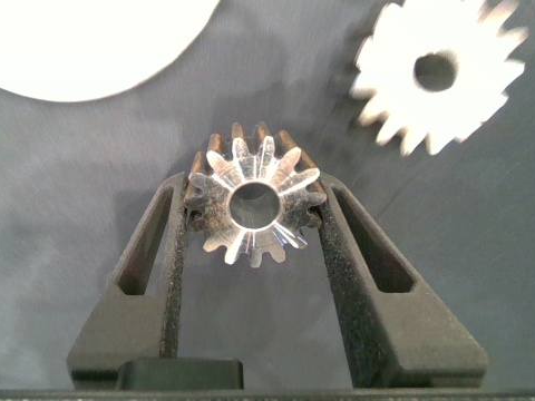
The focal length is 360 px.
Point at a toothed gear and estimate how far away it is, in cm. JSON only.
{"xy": [447, 28], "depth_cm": 10.8}
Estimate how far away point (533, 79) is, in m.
0.139
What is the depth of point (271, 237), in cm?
10.7
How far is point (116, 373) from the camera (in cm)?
6.2
